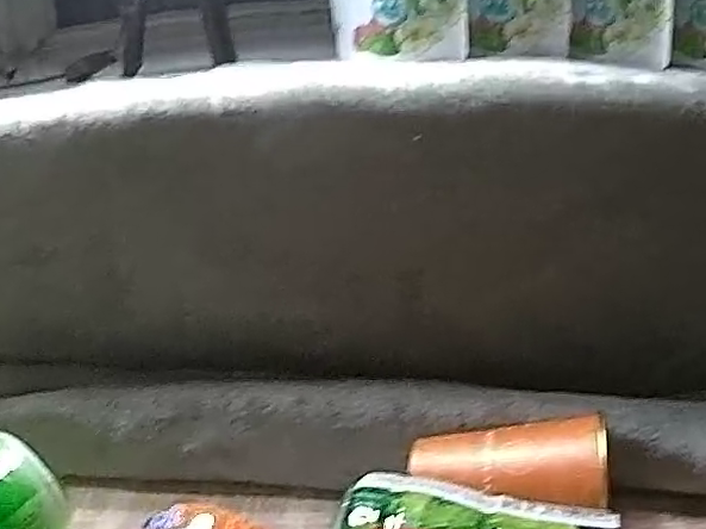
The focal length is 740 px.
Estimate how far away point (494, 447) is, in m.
0.302
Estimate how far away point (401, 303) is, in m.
0.366
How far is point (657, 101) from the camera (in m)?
0.307
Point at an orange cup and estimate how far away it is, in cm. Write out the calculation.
Location: (556, 458)
Edge pixels: (408, 460), (607, 460)
Span in the image = 607 − 408 = 199 px
True span ≈ 8.4 cm
Distance = focal length × true span ÷ span in the image = 740 × 8.4 ÷ 199 = 31.2 cm
